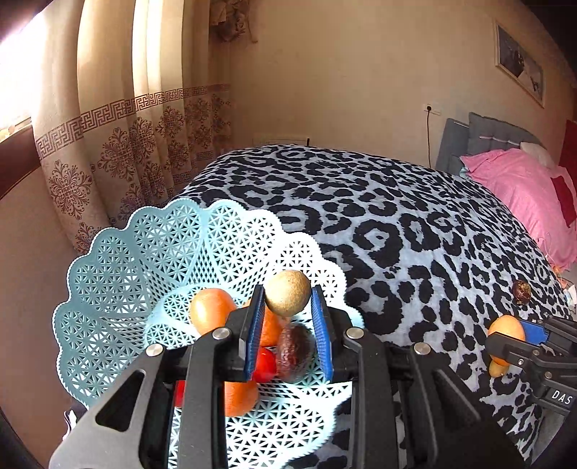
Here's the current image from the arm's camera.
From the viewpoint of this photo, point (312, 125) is 1.47 m away.
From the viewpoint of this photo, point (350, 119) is 1.41 m away.
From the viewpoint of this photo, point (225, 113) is 1.36 m away.
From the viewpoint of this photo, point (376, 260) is 0.24 m away.
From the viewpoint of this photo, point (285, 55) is 1.14 m away.
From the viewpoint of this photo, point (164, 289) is 0.18 m away.
